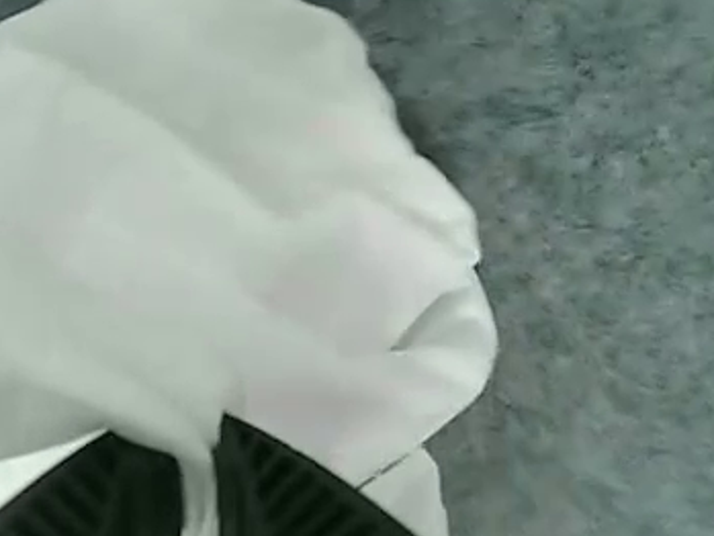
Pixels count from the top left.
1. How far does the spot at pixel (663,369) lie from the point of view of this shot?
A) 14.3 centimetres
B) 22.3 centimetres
B
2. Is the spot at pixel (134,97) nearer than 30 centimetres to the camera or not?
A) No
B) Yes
B
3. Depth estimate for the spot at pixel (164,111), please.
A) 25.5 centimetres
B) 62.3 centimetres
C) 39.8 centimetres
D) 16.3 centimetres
D
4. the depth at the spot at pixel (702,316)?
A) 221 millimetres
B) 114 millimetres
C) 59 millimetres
A
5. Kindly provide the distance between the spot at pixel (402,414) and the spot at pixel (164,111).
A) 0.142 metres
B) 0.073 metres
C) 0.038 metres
B
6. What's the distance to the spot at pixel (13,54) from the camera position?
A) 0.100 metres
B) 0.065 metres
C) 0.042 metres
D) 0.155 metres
D
